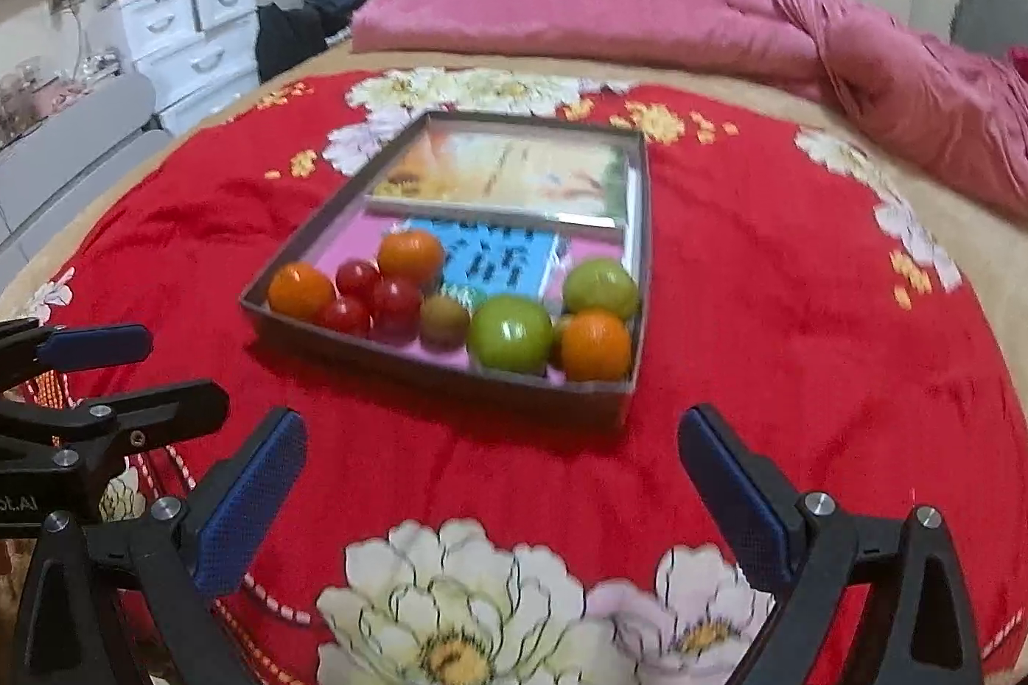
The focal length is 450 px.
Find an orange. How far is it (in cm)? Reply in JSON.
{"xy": [596, 342], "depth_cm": 19.6}
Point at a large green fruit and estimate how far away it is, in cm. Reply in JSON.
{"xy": [510, 336], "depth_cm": 20.5}
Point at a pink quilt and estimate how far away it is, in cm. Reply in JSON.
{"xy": [756, 40], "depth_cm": 60.0}
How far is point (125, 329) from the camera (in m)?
0.155
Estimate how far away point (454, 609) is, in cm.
14.6
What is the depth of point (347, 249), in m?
0.319
